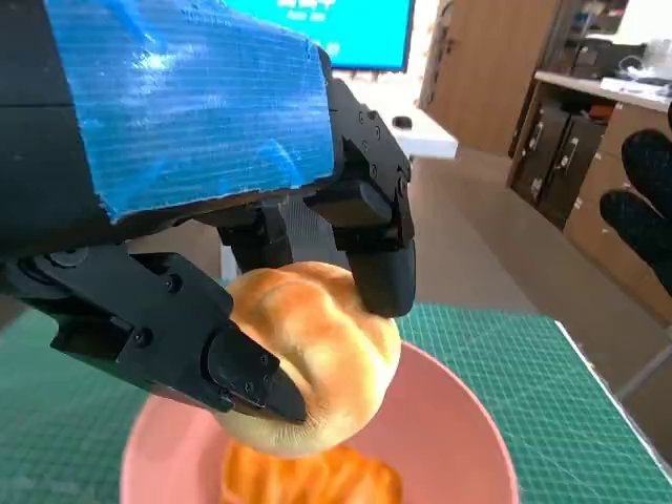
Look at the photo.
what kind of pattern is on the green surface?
it has a grid of thin, light lines.
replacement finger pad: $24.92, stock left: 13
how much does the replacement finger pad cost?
the replacement finger pad costs $24.92.
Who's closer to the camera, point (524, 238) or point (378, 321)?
point (378, 321)
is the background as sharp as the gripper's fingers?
no, the background looks softer and blurrier than the fingers.
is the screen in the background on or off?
it's on
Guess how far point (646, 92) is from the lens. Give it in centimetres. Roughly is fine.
205
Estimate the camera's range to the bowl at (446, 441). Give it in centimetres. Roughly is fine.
26
